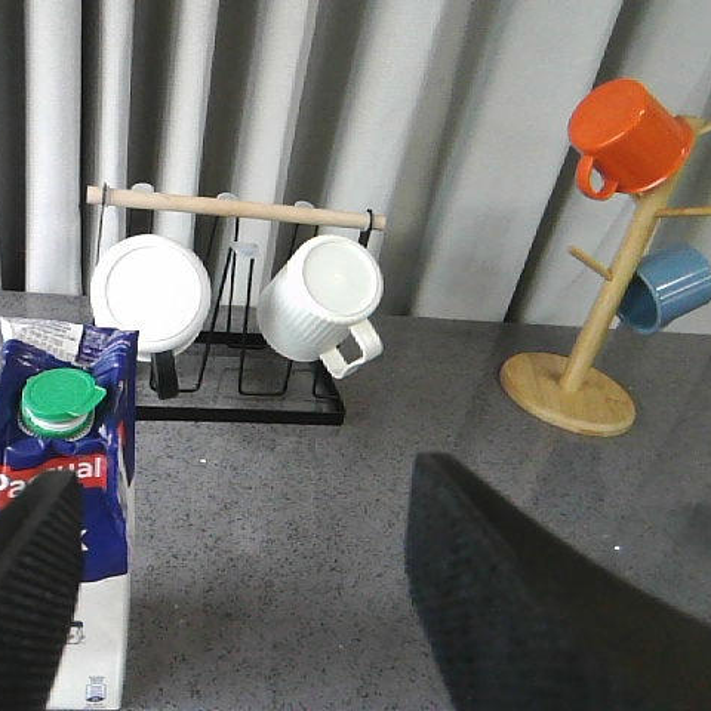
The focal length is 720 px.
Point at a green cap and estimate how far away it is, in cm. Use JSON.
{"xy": [61, 399], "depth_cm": 30.9}
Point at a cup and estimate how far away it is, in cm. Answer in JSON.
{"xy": [317, 302], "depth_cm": 55.3}
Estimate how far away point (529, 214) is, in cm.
80.1
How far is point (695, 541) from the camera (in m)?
0.59
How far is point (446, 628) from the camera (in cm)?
9.9
